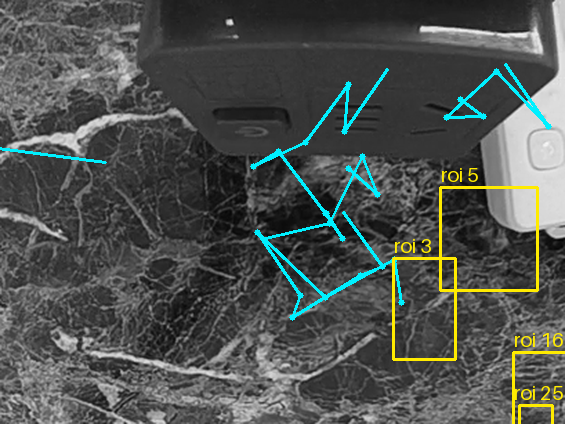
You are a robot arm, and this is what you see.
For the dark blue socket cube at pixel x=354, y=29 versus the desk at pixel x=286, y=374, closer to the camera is the dark blue socket cube.
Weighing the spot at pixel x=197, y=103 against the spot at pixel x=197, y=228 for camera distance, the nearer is the spot at pixel x=197, y=103.
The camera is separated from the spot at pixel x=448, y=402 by 20.8 cm.
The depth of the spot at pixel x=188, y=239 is 21.0 cm.
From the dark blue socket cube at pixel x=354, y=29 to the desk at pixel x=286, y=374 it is 18.6 cm.
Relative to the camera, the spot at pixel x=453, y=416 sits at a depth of 20.8 cm.
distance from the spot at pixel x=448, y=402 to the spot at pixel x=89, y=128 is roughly 21.5 cm
